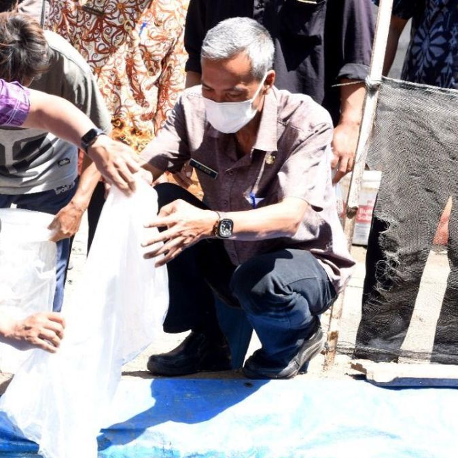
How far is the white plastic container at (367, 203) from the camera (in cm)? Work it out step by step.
Edges: (374, 170), (357, 245)
True size ≈ 32.4 cm
Size in pixels = √((374 − 357)² + (245 − 170)²) = 77 px
Focal length ≈ 1030 px
Distance from the camera = focal length × true size / size in pixels = 1030 × 32.4 / 77 = 433.4 cm
